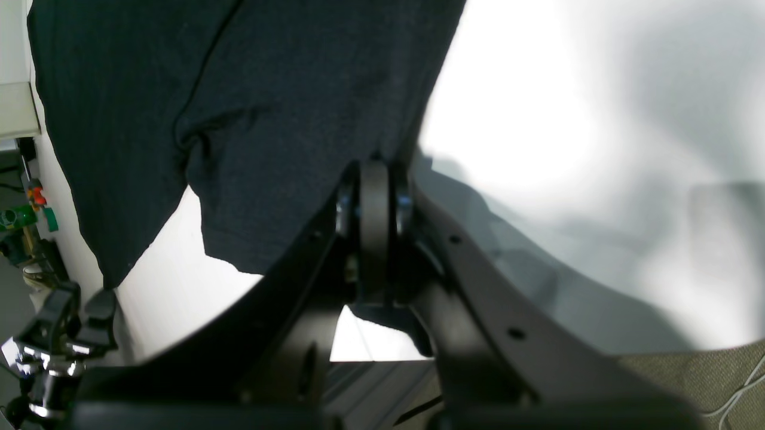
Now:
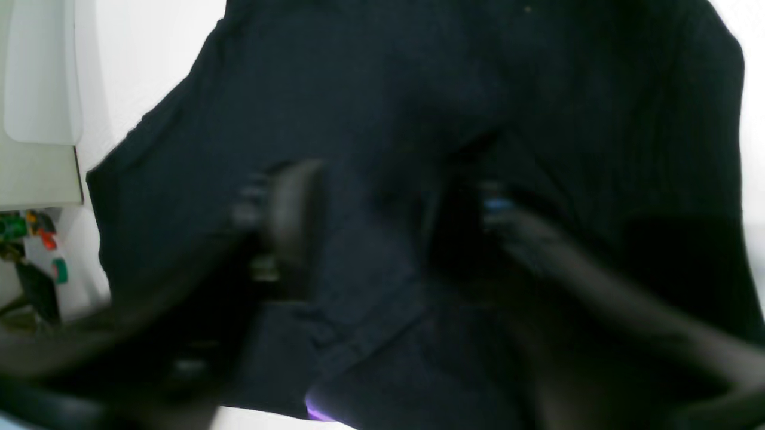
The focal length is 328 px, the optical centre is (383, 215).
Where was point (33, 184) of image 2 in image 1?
out of view
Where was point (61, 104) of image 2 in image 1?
out of view
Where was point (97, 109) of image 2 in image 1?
out of view
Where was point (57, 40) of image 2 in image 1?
out of view
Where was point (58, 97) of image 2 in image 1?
out of view
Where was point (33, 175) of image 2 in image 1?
out of view
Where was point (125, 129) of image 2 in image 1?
out of view
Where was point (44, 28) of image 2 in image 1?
out of view
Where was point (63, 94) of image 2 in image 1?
out of view
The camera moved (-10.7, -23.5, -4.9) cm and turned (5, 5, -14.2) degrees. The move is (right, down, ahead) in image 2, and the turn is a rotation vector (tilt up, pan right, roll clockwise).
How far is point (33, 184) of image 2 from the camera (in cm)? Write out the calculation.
Same point in image 1: out of view, so can't triangulate
Estimated depth: about 48.7 cm
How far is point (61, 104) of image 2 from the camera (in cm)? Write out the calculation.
Same point in image 1: out of view, so can't triangulate
Estimated depth: about 50.5 cm
